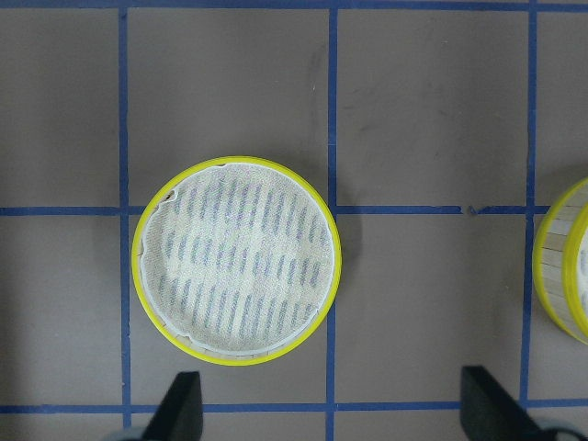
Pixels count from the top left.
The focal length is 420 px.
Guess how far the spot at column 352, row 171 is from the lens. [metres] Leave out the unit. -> 0.504
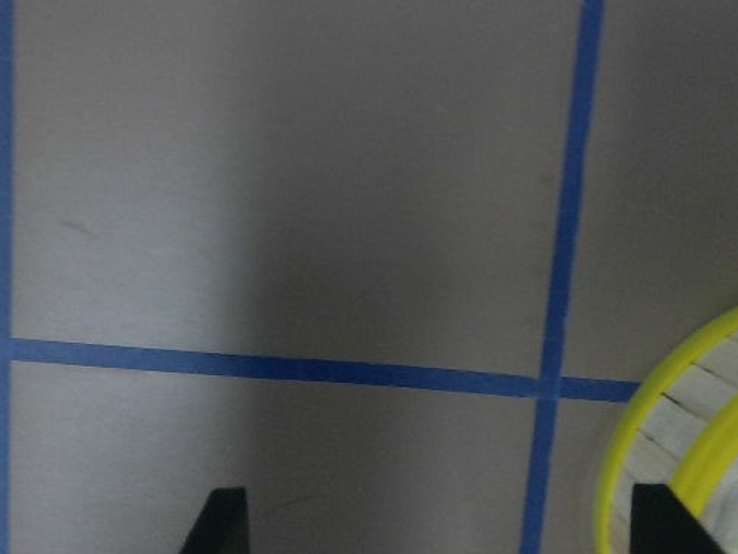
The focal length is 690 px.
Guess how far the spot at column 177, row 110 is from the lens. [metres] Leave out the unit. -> 0.290
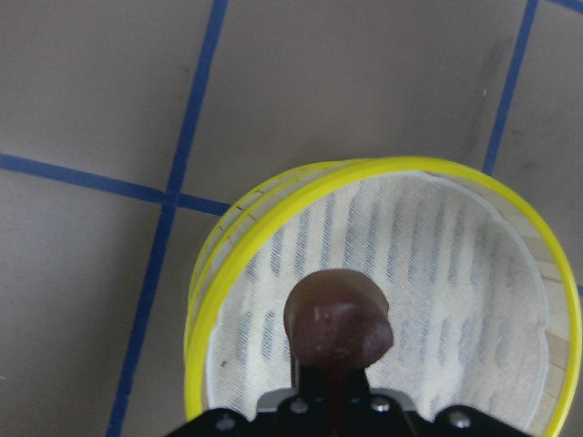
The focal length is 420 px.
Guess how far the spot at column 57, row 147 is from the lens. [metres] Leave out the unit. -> 0.287
